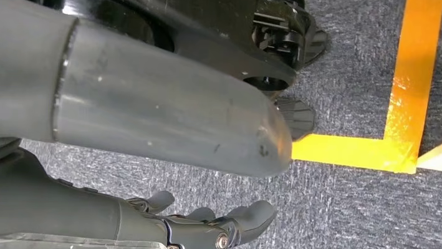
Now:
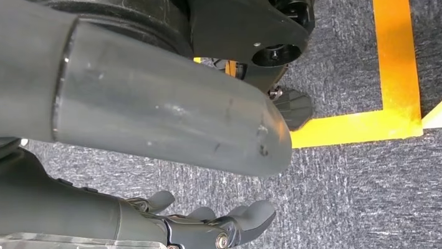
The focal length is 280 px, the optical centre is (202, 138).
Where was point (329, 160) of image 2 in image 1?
[319, 177]
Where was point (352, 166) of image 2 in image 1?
[339, 188]
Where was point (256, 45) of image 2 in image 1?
[244, 73]
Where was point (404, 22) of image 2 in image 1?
[429, 54]
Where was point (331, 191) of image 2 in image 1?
[314, 207]
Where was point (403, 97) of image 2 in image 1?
[406, 132]
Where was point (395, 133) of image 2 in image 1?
[388, 166]
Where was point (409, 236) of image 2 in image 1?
out of view
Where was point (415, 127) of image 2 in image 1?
[409, 164]
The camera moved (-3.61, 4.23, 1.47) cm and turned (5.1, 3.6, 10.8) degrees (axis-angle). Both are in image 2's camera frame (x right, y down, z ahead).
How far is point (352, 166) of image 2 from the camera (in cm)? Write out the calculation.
Same point in image 1: (339, 188)
Lens distortion: small
Without the rotation = (339, 188) rotated by (-5.1, -3.6, -10.8) degrees = (329, 187)
Disparity in x = 329 - 352 = -23 px
Pixels from centre = 329 - 202 = 127 px
Depth = (focal length * move right - pixels from centre * move ahead) / disparity = (280 * (-3.61) - 127 * 1.47) / (-23) = (-1010.8 - 186.69) / (-23) = -1197.49 / (-23) = 52.1 cm
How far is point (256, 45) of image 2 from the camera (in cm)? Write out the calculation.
Same point in image 1: (244, 73)
Lens distortion: small
Without the rotation = (244, 73) rotated by (-5.1, -3.6, -10.8) degrees = (215, 94)
Disparity in y = 94 - 45 = 49 px
Pixels from centre = 94 - 138 = -44 px
Depth = (focal length * move down - pixels from centre * move ahead) / disparity = (280 * 4.23 - (-44) * 1.47) / 49 = (1184.4 - (-64.68)) / 49 = 1249.08 / 49 = 25.5 cm
